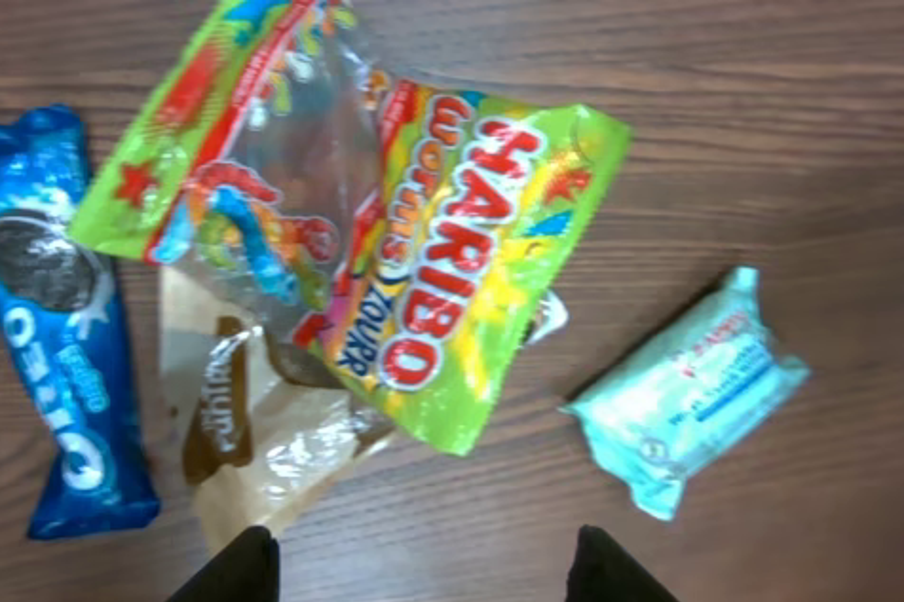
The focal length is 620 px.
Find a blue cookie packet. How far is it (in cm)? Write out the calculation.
Position in the image: (19, 164)
Opposite edges: (6, 126), (98, 530)
Size in pixels = sqrt((98 - 6)**2 + (530 - 126)**2) = 414 px
Real size ~ 18.4 cm
Distance = focal length * real size / size in pixels = 620 * 18.4 / 414 = 27.6 cm
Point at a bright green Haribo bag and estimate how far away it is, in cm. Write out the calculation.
Position in the image: (373, 202)
Opposite edges: (164, 83), (543, 293)
Size in pixels = sqrt((543 - 164)**2 + (293 - 83)**2) = 433 px
Real size ~ 16.4 cm
Distance = focal length * real size / size in pixels = 620 * 16.4 / 433 = 23.5 cm
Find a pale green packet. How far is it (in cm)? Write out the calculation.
Position in the image: (673, 407)
Opposite edges: (609, 471), (772, 337)
Size in pixels = sqrt((772 - 609)**2 + (471 - 337)**2) = 211 px
Real size ~ 10.7 cm
Distance = focal length * real size / size in pixels = 620 * 10.7 / 211 = 31.4 cm
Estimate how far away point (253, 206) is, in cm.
24.0
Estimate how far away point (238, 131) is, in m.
0.231
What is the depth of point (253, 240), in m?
0.241
